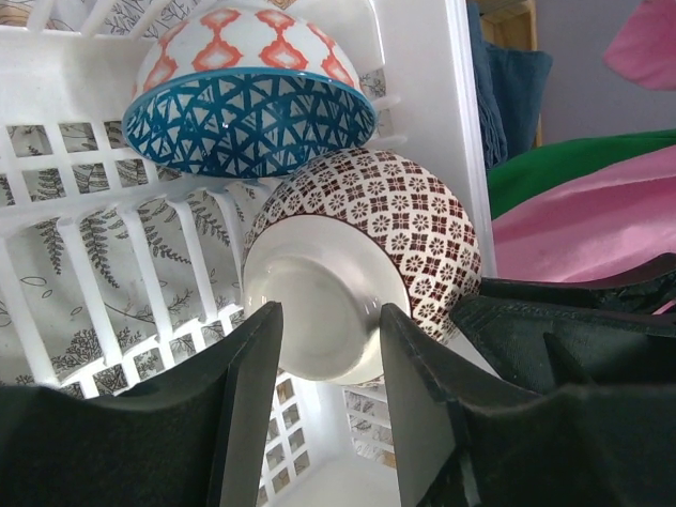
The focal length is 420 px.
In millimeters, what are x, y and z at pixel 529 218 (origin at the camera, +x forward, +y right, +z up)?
(307, 143, 26)

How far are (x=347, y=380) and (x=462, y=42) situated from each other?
0.526 ft

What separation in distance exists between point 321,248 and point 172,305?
5.20 inches

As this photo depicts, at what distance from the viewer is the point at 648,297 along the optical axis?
0.617 feet

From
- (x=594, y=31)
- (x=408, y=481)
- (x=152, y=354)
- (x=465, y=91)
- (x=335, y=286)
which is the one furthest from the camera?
(x=594, y=31)

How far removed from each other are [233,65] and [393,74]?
0.09 metres

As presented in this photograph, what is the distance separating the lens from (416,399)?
87mm

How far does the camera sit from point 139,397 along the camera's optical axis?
0.219ft

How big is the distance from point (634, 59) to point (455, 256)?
0.698 ft

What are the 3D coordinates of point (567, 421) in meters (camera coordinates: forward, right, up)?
(0.037, 0.021, -0.015)

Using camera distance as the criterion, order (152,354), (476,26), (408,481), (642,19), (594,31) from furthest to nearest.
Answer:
(594,31) → (476,26) → (642,19) → (152,354) → (408,481)

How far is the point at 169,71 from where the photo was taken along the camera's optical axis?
0.504ft

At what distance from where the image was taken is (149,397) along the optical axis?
67 millimetres

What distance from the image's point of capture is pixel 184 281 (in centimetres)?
24.6

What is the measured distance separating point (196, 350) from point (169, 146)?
11.5 centimetres

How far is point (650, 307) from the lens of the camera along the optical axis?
0.620ft

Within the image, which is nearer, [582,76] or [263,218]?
[263,218]

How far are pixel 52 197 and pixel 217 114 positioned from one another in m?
0.10

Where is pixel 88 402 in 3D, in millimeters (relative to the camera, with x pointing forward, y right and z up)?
(40, -25, -15)

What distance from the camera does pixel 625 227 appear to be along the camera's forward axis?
266 millimetres

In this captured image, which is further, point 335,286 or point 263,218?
point 263,218

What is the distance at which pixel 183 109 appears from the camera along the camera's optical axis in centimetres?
22.7
